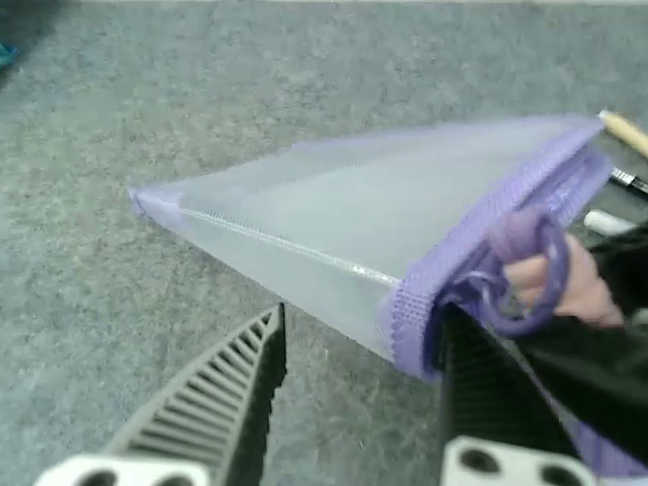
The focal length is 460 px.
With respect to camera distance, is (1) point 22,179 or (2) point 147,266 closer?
(2) point 147,266

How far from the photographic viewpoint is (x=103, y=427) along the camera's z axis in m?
0.231

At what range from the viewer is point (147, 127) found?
0.349 metres

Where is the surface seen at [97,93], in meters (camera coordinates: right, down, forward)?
(-0.181, -0.122, 0.371)

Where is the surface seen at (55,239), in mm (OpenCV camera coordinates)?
(-171, -3, 293)

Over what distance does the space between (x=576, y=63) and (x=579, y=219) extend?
168mm

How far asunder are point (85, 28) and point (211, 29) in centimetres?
11.7

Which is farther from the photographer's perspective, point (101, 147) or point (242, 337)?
point (101, 147)

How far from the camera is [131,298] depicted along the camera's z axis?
0.270 metres

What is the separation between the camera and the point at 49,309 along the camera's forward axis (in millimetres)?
266

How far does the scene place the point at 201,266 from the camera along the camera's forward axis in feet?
0.924

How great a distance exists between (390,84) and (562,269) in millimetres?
311

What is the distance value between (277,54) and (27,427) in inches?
12.82

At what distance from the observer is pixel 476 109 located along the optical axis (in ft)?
1.168

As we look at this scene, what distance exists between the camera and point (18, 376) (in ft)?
0.804

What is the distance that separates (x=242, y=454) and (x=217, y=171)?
0.854ft

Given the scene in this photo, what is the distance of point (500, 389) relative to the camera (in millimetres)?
92

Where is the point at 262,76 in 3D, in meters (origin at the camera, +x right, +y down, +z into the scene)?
(-0.049, -0.139, 0.381)

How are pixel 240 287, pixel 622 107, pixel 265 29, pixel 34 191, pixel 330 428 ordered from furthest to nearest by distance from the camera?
pixel 265 29, pixel 622 107, pixel 34 191, pixel 240 287, pixel 330 428

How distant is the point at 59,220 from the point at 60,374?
10.7cm

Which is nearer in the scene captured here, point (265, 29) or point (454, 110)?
point (454, 110)

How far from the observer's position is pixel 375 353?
0.251m

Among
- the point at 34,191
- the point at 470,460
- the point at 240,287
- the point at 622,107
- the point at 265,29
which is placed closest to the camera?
the point at 470,460
